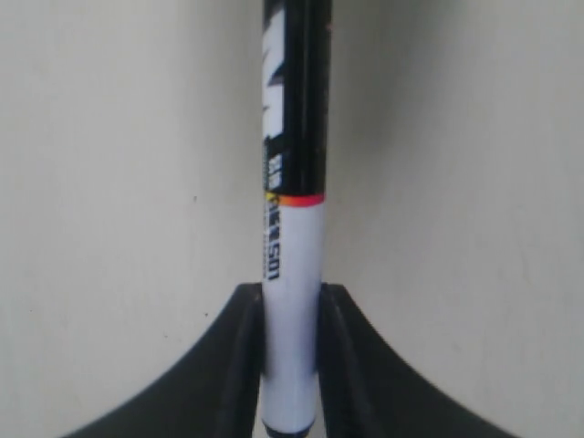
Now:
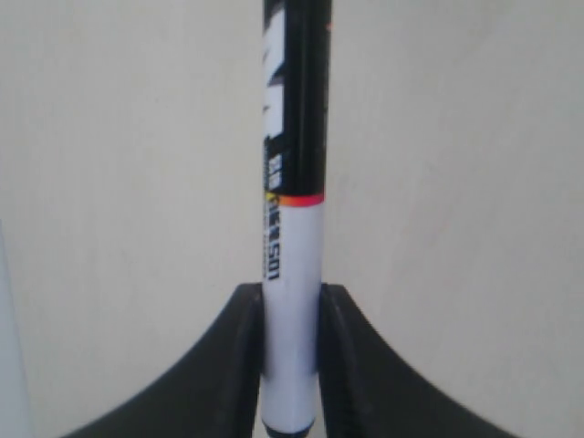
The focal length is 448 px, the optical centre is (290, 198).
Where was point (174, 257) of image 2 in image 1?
[88, 295]
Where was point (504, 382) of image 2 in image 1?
[424, 363]
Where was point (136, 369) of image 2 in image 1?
[68, 426]
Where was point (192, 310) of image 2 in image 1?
[114, 350]
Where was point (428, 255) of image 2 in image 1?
[331, 245]
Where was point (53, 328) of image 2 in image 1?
out of view
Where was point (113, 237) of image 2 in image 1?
[22, 285]
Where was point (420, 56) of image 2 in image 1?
hidden
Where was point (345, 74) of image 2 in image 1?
[222, 73]
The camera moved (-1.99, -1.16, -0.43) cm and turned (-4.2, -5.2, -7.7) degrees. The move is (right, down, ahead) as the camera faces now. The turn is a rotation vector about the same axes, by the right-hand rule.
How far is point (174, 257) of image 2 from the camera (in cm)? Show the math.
In image 1: (88, 295)
Lens distortion: small
With the camera's turn undone = (88, 295) rotated by (4.2, 5.2, 7.7) degrees = (129, 234)
Shift in x = 129 - 174 = -45 px
Pixels from centre = 129 - 290 = -161 px
Depth = (focal length * move right - pixels from centre * move ahead) / shift = (448 * (-1.99) - (-161) * (-0.43)) / (-45) = (-891.52 - 69.23) / (-45) = -960.75 / (-45) = 21.4 cm
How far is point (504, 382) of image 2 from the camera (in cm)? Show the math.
In image 1: (424, 363)
Lens distortion: small
With the camera's turn undone = (424, 363) rotated by (4.2, 5.2, 7.7) degrees = (444, 350)
Shift in x = 444 - 504 = -60 px
Pixels from centre = 444 - 290 = 154 px
Depth = (focal length * move right - pixels from centre * move ahead) / shift = (448 * (-1.99) - 154 * (-0.43)) / (-60) = (-891.52 - (-66.22)) / (-60) = -825.3 / (-60) = 13.8 cm
